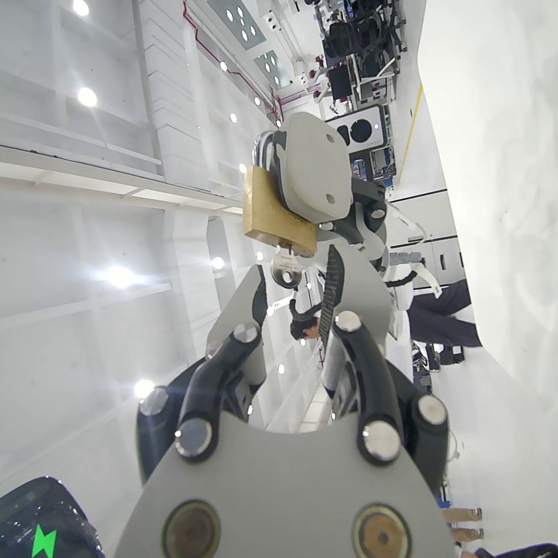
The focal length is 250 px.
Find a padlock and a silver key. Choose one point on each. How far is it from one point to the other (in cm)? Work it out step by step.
Padlock: pixel (269, 211), depth ≈ 11.6 cm
Silver key: pixel (287, 269), depth ≈ 12.7 cm
Offset in the image plane ≈ 2.9 cm
Depth offset = 12.7 - 11.6 = 1.1 cm
Straight-line distance = sqrt(offset in the image plane^2 + depth offset^2) = sqrt(2.9^2 + 1.1^2) = 3.1 cm
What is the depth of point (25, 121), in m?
2.326
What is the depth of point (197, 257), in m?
3.850
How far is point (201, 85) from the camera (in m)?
4.124
